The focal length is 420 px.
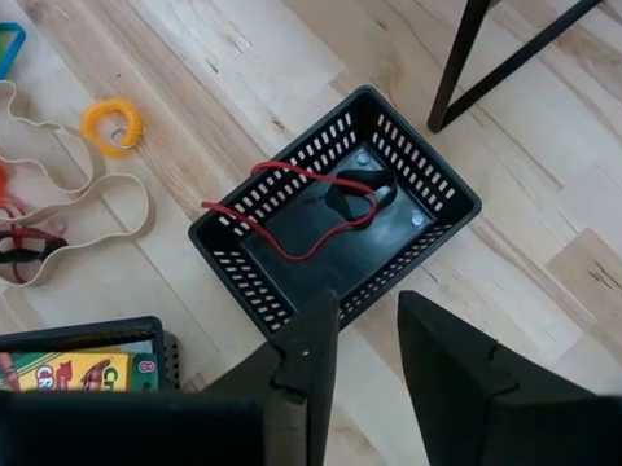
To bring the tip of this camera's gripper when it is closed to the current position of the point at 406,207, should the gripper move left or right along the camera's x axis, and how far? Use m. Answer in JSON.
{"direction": "right", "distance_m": 0.056}

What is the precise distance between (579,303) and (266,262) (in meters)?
0.23

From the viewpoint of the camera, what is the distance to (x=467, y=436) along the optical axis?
0.211 feet

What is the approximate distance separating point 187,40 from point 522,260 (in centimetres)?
32.4

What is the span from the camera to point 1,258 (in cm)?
33.5

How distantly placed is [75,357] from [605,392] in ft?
1.19

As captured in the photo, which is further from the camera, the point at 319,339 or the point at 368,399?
the point at 368,399

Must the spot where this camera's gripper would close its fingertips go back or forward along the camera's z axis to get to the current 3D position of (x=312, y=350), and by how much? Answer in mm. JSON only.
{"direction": "back", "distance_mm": 36}

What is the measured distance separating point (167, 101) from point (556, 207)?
0.32 m

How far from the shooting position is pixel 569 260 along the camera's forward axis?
293mm

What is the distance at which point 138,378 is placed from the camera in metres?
0.29

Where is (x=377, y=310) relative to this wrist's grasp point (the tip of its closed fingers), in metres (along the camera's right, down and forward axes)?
(0.034, 0.037, 0.196)

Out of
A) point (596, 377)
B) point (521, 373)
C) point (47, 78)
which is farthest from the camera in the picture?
point (47, 78)

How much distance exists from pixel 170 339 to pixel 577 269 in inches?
11.51

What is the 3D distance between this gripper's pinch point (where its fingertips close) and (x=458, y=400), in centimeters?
4.3

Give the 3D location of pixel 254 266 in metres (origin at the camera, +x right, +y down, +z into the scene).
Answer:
(-0.042, 0.025, 0.315)

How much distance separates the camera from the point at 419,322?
84 mm

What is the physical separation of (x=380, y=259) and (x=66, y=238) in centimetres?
25.0

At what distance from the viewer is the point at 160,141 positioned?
349 millimetres

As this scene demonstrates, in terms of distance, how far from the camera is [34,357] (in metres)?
0.29

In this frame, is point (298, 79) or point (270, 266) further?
point (298, 79)

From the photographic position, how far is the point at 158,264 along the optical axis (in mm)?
331

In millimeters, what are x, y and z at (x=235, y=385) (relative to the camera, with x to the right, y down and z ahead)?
(-11, 22, 61)

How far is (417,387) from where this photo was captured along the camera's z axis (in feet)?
0.29

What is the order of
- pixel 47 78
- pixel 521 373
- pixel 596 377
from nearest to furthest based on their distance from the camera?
1. pixel 521 373
2. pixel 596 377
3. pixel 47 78

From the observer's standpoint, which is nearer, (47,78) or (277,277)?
(277,277)

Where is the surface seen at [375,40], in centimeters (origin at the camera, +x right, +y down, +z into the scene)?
(5.3, -15.7, 34.0)
